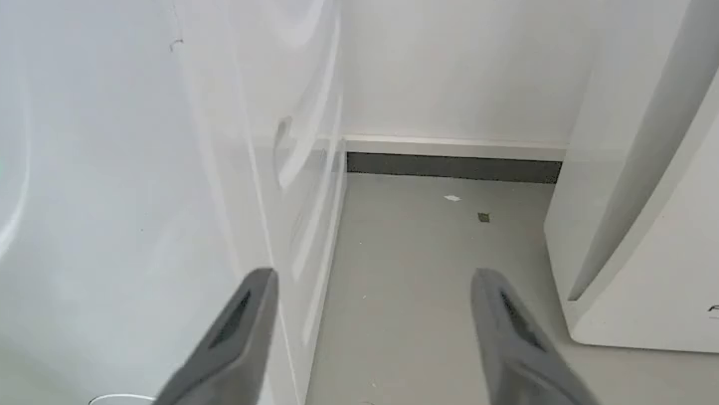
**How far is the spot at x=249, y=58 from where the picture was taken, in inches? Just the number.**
11.0

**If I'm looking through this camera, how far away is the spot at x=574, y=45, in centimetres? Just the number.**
68.4

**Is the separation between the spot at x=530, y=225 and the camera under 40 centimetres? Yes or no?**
No

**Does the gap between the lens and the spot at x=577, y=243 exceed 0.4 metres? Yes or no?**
Yes

